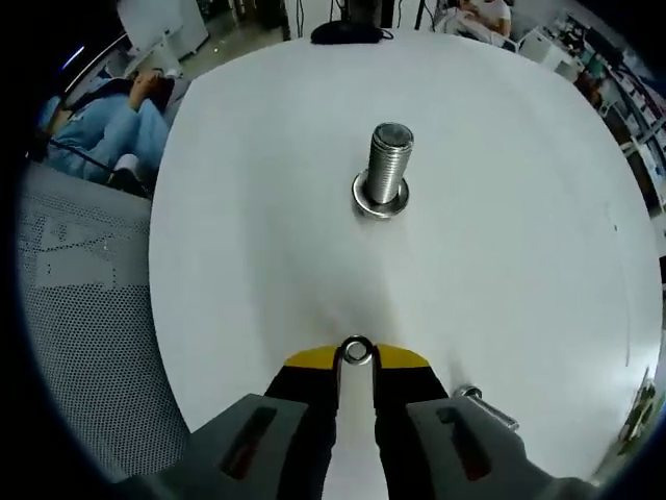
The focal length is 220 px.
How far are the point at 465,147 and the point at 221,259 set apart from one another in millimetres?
226

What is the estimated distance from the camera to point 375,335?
0.128 m

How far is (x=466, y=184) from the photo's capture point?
6.09 inches

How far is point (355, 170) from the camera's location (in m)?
0.159

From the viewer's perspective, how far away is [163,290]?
0.136m

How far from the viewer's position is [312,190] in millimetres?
155

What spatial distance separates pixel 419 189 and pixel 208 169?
0.614 ft

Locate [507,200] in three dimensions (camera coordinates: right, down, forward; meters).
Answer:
(0.136, -0.042, 0.151)

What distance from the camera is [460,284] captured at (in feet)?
0.441

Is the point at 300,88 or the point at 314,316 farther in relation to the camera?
the point at 300,88

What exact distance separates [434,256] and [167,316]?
21.7cm

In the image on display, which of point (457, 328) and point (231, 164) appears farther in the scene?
point (231, 164)

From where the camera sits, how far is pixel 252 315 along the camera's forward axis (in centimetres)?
13.2

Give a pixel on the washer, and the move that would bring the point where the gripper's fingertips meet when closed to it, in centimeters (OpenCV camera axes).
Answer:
(356,351), offset (-0.7, 0.6, -0.6)

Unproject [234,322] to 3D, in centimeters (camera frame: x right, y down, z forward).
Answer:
(-7.9, 5.1, 13.1)

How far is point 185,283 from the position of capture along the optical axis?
0.452ft

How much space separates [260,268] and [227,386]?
0.094 meters

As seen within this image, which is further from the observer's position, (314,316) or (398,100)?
(398,100)
